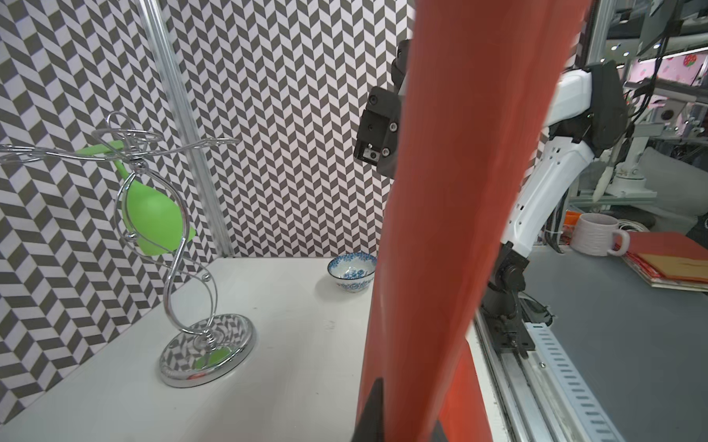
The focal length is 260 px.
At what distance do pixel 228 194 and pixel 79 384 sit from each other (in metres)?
0.48

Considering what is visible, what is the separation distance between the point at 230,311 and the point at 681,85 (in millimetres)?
989

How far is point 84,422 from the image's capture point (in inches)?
15.98

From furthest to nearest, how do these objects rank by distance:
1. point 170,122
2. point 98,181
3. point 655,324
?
point 170,122 > point 98,181 > point 655,324

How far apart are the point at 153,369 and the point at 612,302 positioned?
87.0 centimetres

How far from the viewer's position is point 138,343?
1.737 feet

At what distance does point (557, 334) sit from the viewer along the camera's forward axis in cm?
42.9

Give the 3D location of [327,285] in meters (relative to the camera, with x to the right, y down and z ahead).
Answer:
(-0.058, 0.146, 0.635)

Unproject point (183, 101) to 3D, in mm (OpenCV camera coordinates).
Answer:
(-413, -273, 722)

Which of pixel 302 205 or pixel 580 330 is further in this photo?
pixel 302 205

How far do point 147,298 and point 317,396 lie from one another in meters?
0.48

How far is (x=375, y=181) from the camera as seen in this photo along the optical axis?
0.75 m

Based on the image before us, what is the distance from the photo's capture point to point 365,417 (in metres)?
0.07

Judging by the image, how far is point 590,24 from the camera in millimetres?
532

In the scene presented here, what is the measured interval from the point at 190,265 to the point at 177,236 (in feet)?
1.01

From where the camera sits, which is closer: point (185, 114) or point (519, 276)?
point (519, 276)

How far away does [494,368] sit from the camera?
390 mm

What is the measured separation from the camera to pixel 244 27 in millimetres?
662

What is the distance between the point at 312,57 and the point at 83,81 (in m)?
0.42

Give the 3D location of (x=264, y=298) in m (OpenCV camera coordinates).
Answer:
(-0.196, 0.168, 0.616)

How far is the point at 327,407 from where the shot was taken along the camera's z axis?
1.213 feet

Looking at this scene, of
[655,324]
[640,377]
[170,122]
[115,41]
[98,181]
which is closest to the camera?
[640,377]
